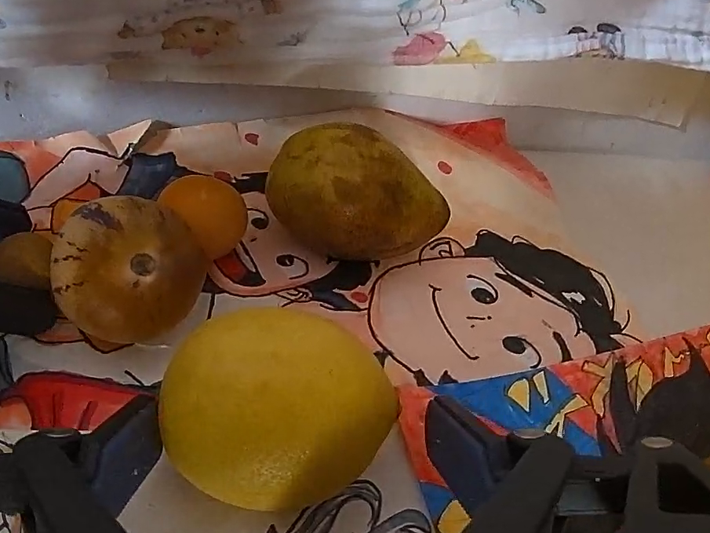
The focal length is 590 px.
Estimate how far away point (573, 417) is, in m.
0.194
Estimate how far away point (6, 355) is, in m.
0.185
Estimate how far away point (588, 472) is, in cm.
8.2
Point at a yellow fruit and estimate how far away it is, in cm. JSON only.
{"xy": [278, 406], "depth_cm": 13.5}
